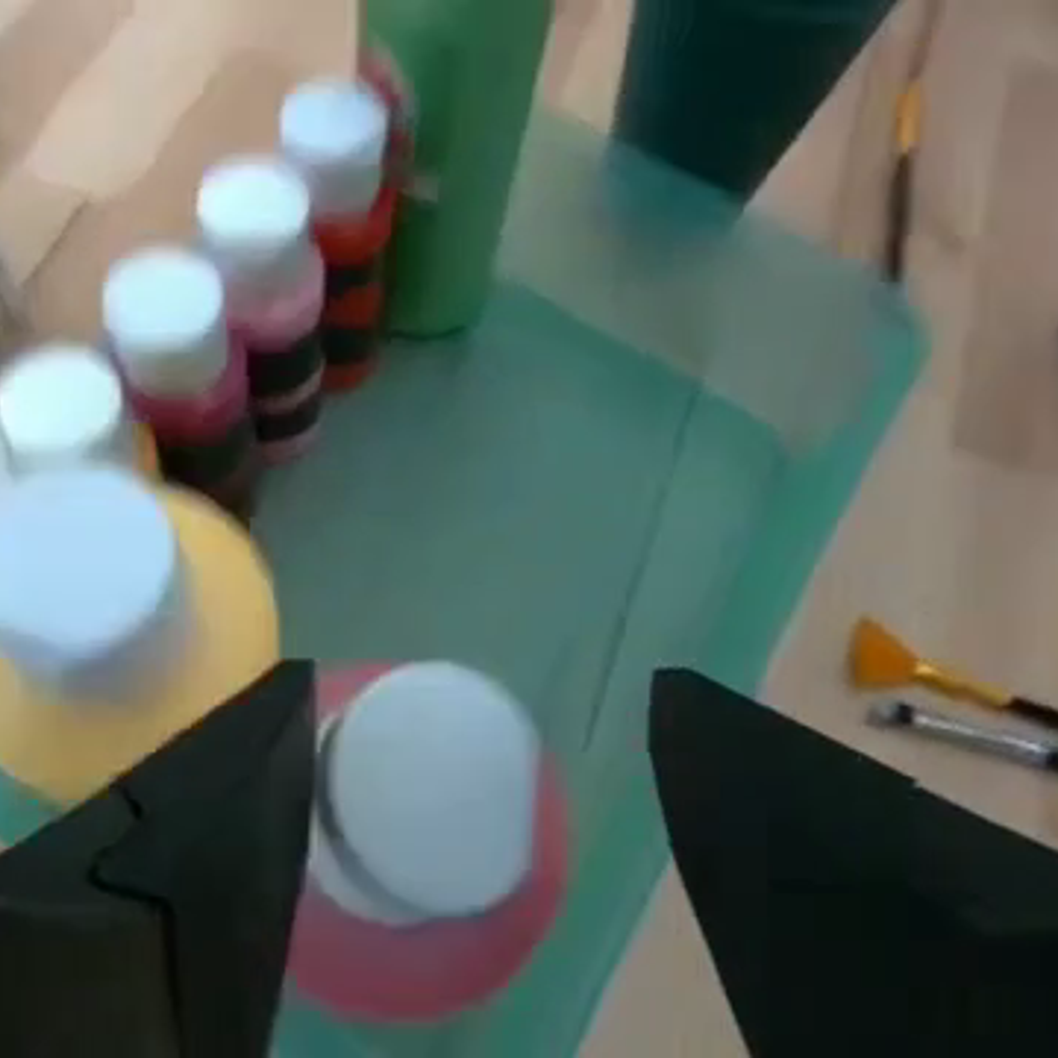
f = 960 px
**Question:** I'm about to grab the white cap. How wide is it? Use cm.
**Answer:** approx. 2.4 cm

